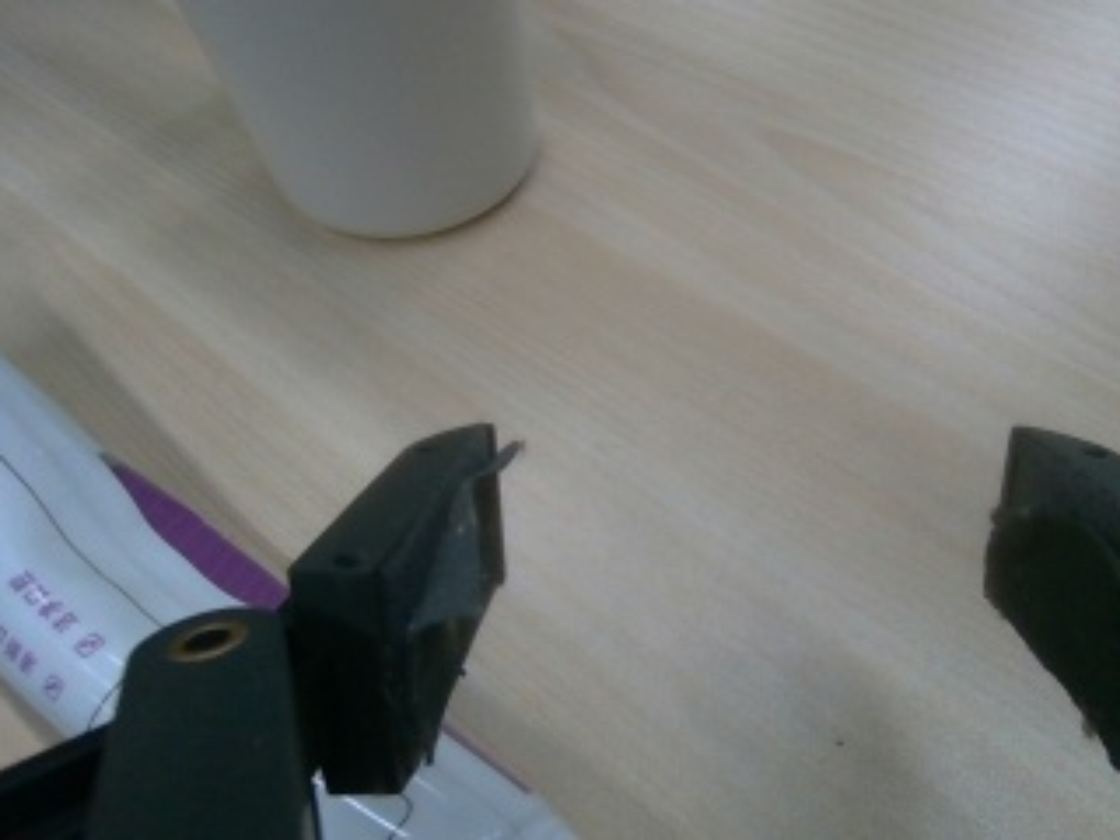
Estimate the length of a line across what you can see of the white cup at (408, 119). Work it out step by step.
Real size ≈ 6.7 cm
Opposite edges: (243, 119), (533, 119)
Size in the image = 533 - 243 = 290 px
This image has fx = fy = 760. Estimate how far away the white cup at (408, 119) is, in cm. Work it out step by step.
Depth = focal length × real size / size in the image = 760 × 6.7 / 290 = 17.6 cm
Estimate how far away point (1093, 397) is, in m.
0.17
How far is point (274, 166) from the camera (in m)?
0.19
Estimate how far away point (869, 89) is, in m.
0.24
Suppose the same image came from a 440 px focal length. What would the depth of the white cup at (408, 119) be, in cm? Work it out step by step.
Depth = focal length × real size / size in the image = 440 × 6.7 / 290 = 10.2 cm
